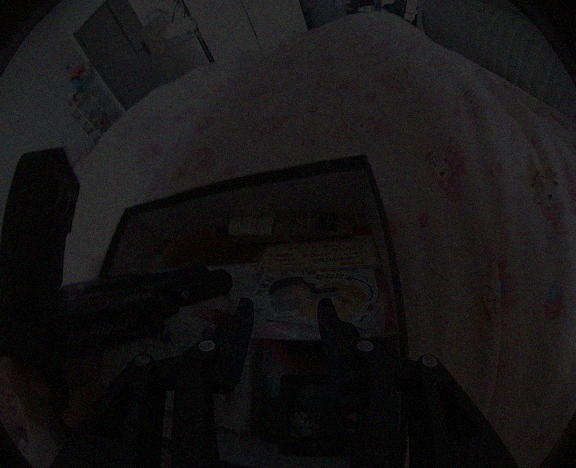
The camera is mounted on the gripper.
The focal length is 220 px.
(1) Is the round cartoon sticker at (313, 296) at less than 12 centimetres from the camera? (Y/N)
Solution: N
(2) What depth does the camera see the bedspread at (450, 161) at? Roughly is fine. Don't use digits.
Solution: Twenty-two centimetres
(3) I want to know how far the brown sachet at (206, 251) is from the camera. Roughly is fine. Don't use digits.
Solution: Twenty-six centimetres
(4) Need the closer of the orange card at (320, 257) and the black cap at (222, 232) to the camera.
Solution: The orange card
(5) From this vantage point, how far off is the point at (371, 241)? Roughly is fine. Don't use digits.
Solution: Twenty centimetres
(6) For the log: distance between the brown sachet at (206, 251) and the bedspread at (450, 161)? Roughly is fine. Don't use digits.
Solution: Thirty-four centimetres
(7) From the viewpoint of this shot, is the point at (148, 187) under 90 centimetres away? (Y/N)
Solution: Y
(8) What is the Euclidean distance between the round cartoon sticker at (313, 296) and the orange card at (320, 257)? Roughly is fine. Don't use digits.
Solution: Four centimetres
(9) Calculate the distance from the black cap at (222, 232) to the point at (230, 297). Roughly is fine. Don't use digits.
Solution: Eight centimetres
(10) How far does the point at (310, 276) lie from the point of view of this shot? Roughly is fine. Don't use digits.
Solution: Nineteen centimetres
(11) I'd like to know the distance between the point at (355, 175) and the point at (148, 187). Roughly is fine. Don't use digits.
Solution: Forty-two centimetres
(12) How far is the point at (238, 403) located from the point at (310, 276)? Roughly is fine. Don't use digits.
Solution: Fourteen centimetres
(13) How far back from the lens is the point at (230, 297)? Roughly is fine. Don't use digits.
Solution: Twenty-one centimetres
